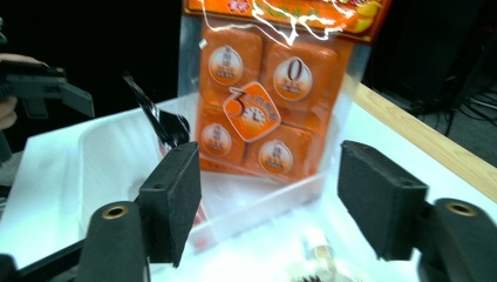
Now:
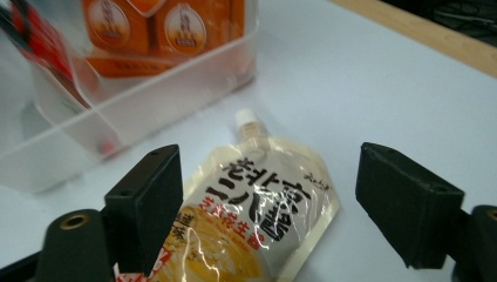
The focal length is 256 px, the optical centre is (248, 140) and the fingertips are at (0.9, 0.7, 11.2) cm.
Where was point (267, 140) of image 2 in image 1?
[334, 262]
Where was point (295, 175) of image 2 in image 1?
out of view
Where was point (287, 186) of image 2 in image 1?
out of view
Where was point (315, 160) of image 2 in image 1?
out of view
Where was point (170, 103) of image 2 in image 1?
[256, 214]
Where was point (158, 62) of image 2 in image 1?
[244, 170]
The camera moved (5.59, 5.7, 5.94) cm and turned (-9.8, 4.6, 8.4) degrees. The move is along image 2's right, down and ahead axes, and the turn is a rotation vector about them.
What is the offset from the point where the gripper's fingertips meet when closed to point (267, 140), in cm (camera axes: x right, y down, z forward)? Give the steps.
In image 1: (334, 262)
Lens distortion: small
With the camera's turn undone = (334, 262) rotated by (9.8, -4.6, -8.4) degrees = (320, 199)
Parallax in y = 199 - 140 = 59 px
Pixels from centre = 199 - 140 = 59 px
Depth = (focal length * move down - pixels from centre * move ahead) / parallax = (256 * 5.7 - 59 * 5.94) / 59 = (1459.2 - 350.46) / 59 = 1108.74 / 59 = 18.8 cm
Right of the camera = (x - centre x) * depth / focal length = (267 - 248) * 18.8 / 256 = 1.4 cm
Down from the camera = (y - centre y) * depth / focal length = (140 - 140) * 18.8 / 256 = 0.0 cm
From the fingertips = (right, down, depth) - fingertips = (1.4, 0.0, 18.8) - (0.9, 0.7, 11.2) = (0.5, -0.7, 7.6) cm
If I closed now, would that point be between the fingertips? no
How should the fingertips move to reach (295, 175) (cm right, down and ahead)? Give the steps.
In image 1: out of view, so can't triangulate
Depth by eye ~ 16.1 cm
Right of the camera = (x - centre x) * depth / focal length = (295 - 248) * 16.1 / 256 = 3.0 cm
Down from the camera = (y - centre y) * depth / focal length = (175 - 140) * 16.1 / 256 = 2.2 cm
From the fingertips = (right, down, depth) - fingertips = (3.0, 2.2, 16.1) - (0.9, 0.7, 11.2) = (2.1, 1.5, 4.9) cm
If I closed now, would that point be between the fingertips? no
